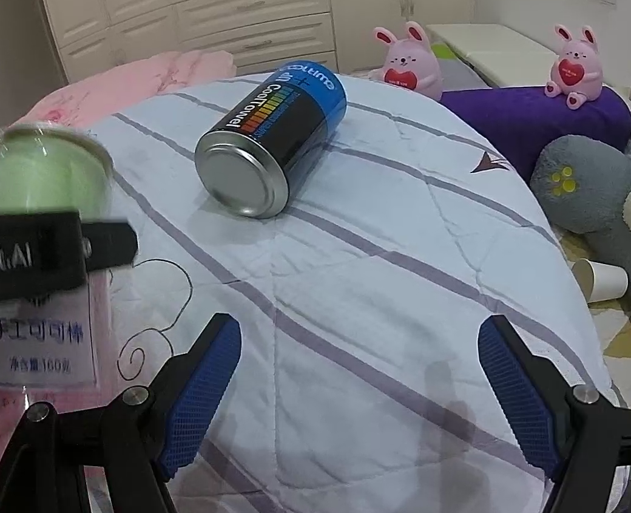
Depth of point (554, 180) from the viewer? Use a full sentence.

Point (554, 180) lies at roughly 54.5 centimeters from the camera.

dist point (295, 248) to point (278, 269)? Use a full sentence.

A straight line from point (295, 248) to point (278, 269) would be 1.6 centimeters long.

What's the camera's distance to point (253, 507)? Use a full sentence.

The camera sees point (253, 507) at a depth of 11.5 centimeters.

